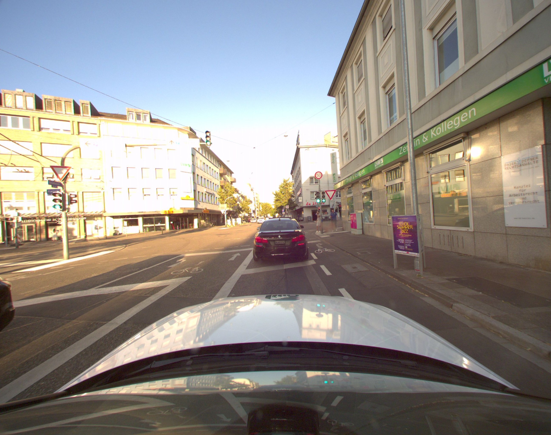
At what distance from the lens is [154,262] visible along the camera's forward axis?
763cm

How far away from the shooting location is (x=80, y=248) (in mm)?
13760

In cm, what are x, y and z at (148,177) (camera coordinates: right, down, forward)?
(-2331, -683, 3669)

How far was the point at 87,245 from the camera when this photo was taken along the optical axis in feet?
51.7

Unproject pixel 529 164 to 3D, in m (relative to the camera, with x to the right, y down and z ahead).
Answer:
(4.99, -1.02, 4.11)

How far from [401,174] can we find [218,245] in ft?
31.6

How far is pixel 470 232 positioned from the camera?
551 centimetres

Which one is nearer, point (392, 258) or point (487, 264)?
point (487, 264)

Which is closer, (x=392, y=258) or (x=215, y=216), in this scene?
(x=392, y=258)

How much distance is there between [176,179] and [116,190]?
799 centimetres

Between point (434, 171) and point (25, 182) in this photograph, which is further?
point (25, 182)

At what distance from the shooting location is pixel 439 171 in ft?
21.0

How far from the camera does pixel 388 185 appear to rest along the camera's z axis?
31.0 ft

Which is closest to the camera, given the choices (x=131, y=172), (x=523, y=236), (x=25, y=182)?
(x=523, y=236)

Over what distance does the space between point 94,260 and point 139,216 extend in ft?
80.7

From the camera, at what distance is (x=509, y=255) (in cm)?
459

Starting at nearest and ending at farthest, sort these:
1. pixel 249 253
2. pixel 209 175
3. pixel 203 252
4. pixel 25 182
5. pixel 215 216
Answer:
pixel 249 253 < pixel 203 252 < pixel 25 182 < pixel 209 175 < pixel 215 216

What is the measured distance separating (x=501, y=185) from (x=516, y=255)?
153 centimetres

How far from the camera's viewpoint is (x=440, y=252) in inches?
243

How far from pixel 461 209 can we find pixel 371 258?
2758mm

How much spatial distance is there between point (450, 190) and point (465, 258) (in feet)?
6.48

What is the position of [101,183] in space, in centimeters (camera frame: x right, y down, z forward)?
(-2488, -450, 2886)

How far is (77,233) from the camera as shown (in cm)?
2770
